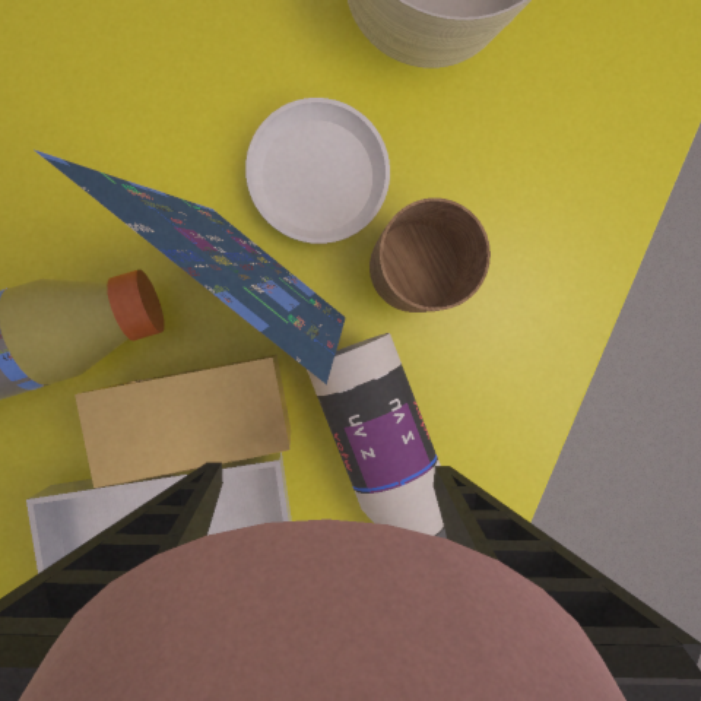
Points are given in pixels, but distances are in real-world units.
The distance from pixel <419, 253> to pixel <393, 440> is 9.9 cm.
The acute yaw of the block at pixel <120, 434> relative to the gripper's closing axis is 11°.
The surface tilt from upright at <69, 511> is 90°.
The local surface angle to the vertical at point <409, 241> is 90°.
